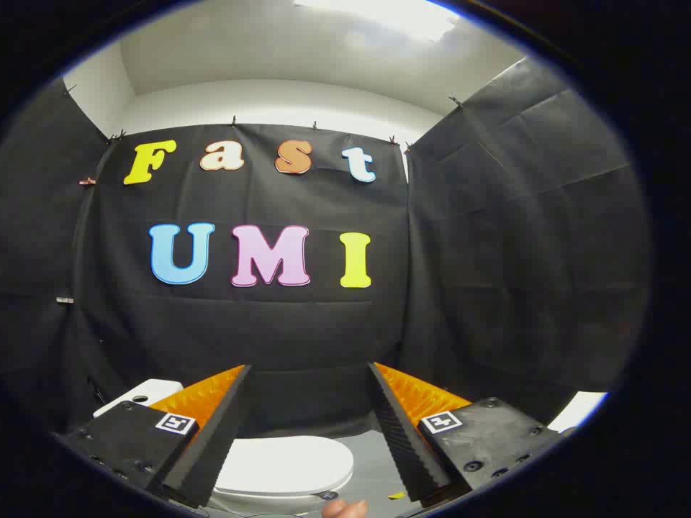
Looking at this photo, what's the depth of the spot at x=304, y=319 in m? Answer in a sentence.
That's 0.995 metres.
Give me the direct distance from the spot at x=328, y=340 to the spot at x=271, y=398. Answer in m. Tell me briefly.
About 0.430 metres apart.
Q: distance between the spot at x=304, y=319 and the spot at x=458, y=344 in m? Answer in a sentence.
They're about 0.714 metres apart.
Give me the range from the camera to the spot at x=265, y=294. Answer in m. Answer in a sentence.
That's 0.956 metres.
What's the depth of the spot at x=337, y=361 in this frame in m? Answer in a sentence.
I'd say 1.021 metres.
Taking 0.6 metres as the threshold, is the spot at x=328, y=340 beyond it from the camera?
Yep.
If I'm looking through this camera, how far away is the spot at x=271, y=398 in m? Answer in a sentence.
It's roughly 0.870 metres from the lens.
